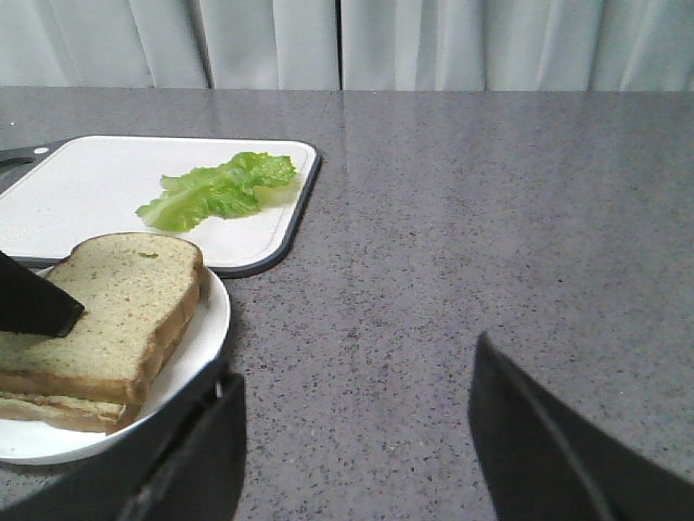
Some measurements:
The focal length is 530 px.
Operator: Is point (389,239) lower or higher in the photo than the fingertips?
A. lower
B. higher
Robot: B
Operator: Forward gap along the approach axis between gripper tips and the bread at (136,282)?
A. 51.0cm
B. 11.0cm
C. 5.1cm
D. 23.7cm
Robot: D
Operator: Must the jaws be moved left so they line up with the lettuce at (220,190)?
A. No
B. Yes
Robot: B
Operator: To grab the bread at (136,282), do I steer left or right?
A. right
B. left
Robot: B
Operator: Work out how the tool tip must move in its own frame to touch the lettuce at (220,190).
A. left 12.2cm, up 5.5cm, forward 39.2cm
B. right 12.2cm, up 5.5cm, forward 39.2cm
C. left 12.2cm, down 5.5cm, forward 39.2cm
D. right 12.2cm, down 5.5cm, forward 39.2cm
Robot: C
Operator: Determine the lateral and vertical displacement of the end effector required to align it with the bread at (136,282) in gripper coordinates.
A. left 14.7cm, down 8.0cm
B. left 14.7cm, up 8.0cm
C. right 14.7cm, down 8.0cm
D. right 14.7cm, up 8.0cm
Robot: A
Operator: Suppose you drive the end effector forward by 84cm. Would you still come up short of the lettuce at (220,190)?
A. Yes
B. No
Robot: B
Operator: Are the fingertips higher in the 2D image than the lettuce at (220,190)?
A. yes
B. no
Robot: B
